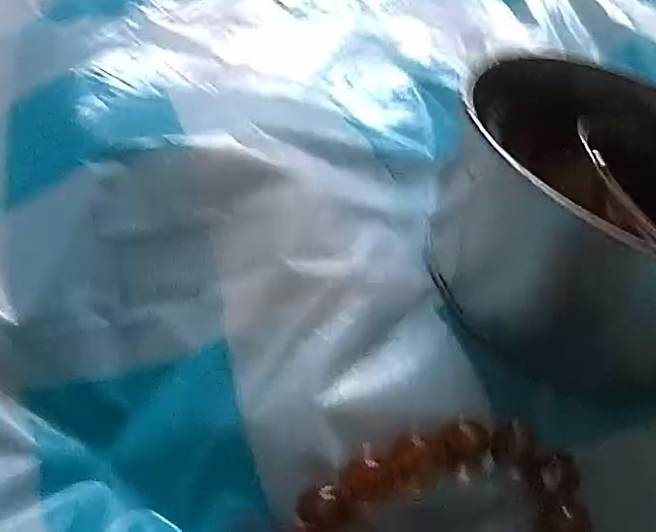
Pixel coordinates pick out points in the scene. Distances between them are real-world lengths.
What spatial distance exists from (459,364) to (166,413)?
7.1cm

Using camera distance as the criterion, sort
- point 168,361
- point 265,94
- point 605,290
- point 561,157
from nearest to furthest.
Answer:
point 605,290 < point 168,361 < point 561,157 < point 265,94

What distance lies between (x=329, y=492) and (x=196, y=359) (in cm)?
4.5

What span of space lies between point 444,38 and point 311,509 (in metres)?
0.21

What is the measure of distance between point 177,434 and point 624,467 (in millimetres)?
106

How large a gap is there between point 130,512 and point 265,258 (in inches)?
2.76

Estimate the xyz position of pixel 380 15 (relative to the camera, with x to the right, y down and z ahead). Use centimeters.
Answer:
(2.3, -11.5, 25.6)

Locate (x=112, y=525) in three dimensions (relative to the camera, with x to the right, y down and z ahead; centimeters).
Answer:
(-4.9, 5.6, 11.8)

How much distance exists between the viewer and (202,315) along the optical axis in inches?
5.68

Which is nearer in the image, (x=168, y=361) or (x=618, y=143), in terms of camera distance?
(x=168, y=361)

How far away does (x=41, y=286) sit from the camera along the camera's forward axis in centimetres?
14.0

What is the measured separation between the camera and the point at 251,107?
0.615 feet

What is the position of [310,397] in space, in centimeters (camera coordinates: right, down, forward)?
(-0.4, 2.9, 13.1)

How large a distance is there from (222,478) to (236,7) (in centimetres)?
20.3

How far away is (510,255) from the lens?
131 millimetres

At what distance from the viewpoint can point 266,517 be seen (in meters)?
0.12

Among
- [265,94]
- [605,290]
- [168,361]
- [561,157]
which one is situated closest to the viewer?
[605,290]

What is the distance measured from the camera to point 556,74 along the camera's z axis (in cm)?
17.3

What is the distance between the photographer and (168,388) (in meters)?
0.14

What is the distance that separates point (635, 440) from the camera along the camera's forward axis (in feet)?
0.42

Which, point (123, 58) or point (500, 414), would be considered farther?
point (123, 58)

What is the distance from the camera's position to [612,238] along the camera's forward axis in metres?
0.11

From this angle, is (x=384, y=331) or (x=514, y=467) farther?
(x=384, y=331)
